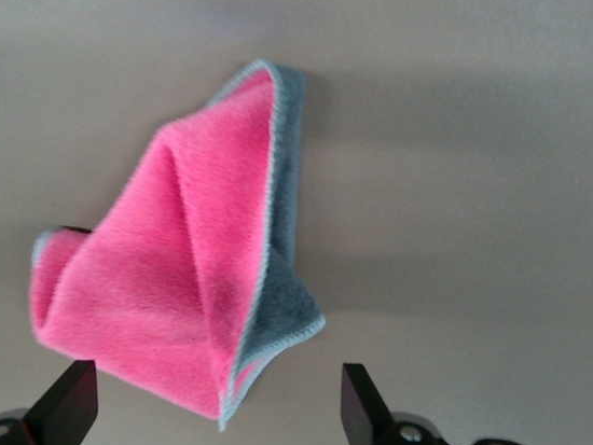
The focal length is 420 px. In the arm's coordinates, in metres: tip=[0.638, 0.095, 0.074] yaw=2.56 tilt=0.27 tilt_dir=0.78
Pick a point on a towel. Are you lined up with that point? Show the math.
Towel: pixel (181, 295)
Spot straight below the gripper: (228, 334)
Gap right in the image: about -0.027 m
Gap up in the image: about 0.001 m
Image right, in the arm's axes = (cos(yaw), sin(yaw)) = (cos(2.56), sin(2.56)) = (-0.836, 0.549)
Image up, in the arm's axes = (-sin(yaw), cos(yaw)) = (-0.549, -0.836)
Move = gap right * image right + gap up * image up = -0.027 * (-0.836, 0.549) + 0.001 * (-0.549, -0.836) = (0.022, -0.016) m
Goal = tip + move = (0.638, 0.095) + (0.022, -0.016) = (0.660, 0.079) m
Length of the move = sqrt(0.022^2 + (-0.016)^2) = 0.027 m
Lined up (within 0.02 m)? 0.027 >= 0.02, so no
